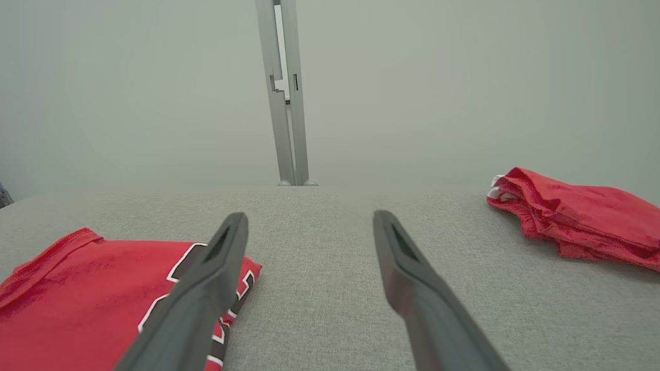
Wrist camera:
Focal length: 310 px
At what distance from the camera does point column 62, row 247 appear?
Options: 251 mm | 417 mm
=> 251 mm
How far is point column 613, row 245 from me, looking through this camera?
Options: 448 mm | 291 mm | 189 mm | 122 mm
=> 291 mm
What's the depth to point column 613, row 216?
Options: 309 mm | 486 mm
=> 309 mm
